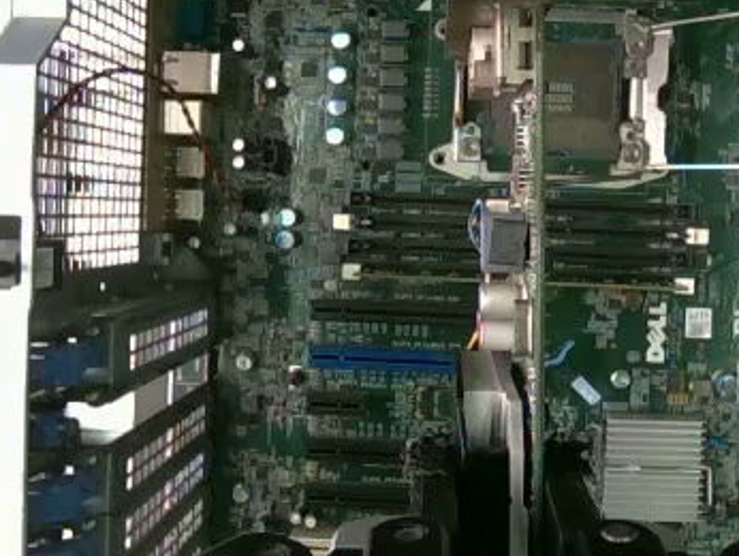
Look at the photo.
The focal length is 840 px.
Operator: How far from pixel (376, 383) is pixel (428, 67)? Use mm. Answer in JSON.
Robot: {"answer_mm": 139}
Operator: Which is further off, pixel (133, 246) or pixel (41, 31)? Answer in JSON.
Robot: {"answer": "pixel (133, 246)"}
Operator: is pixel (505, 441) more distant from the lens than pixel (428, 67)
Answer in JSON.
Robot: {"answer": false}
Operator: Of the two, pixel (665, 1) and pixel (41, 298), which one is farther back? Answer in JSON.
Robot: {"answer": "pixel (665, 1)"}
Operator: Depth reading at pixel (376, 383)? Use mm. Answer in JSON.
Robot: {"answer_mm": 373}
